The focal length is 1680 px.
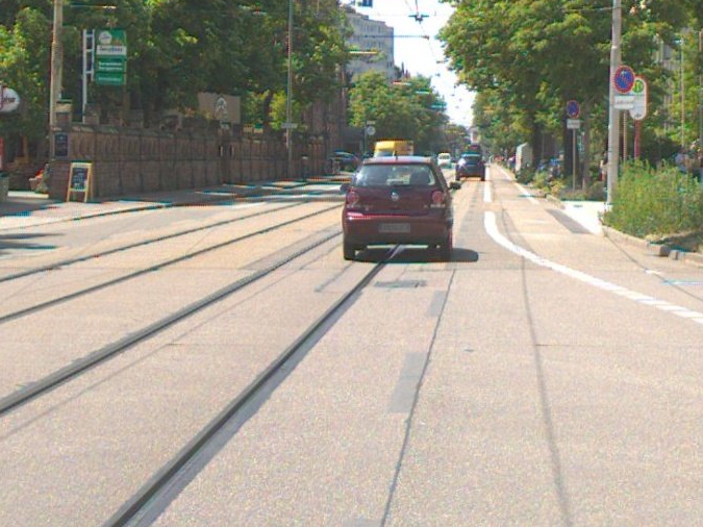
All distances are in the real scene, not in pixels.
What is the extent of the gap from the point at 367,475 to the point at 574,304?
32.3ft

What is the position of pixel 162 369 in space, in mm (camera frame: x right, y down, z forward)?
(-1385, 737, 12579)

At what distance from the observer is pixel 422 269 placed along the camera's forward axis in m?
23.6

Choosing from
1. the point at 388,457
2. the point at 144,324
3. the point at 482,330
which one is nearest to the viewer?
the point at 388,457

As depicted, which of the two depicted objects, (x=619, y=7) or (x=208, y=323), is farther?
(x=619, y=7)

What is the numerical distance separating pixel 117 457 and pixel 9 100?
127 feet

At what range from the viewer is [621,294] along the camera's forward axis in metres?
19.0

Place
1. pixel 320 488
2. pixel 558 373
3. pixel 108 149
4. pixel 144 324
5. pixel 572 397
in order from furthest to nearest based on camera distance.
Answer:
pixel 108 149
pixel 144 324
pixel 558 373
pixel 572 397
pixel 320 488

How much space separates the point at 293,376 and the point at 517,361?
66.1 inches

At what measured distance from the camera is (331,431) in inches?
376

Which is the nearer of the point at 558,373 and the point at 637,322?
the point at 558,373

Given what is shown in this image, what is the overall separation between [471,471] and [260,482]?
1.02m

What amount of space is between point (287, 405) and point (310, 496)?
10.1 ft

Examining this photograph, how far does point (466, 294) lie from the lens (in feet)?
63.0

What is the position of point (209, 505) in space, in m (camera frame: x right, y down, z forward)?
(-0.62, 1.02, 7.56)

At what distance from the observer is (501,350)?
44.0 feet

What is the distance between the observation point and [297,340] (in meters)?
14.5

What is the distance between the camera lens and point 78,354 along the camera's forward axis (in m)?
13.4

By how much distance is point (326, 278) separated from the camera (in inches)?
875

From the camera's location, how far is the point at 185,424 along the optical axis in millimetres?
9852

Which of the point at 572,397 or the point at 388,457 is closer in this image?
the point at 388,457

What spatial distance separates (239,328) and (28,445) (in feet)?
20.7

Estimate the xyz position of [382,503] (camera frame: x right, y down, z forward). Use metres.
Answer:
(0.14, 1.02, 7.62)
